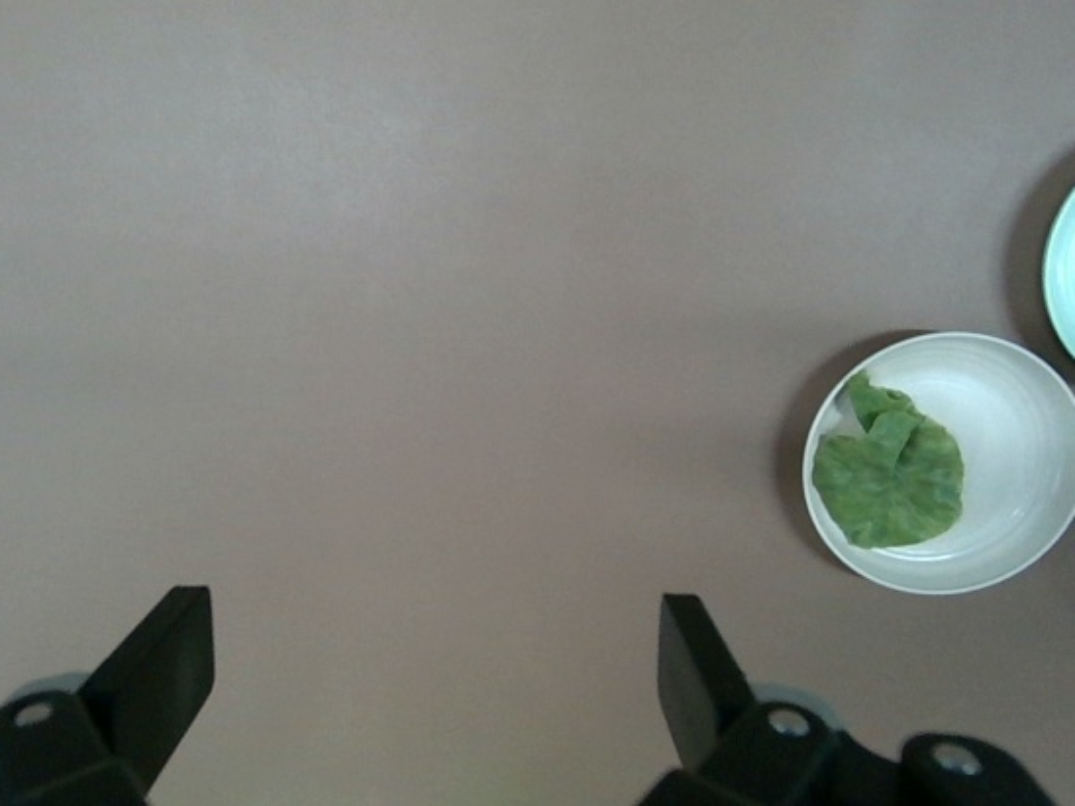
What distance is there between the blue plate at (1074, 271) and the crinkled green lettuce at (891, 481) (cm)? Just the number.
19.1
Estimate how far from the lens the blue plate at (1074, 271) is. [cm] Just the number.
52.5
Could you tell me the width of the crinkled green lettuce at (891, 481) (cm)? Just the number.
11.1
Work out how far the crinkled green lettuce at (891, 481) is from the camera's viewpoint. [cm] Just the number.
55.6
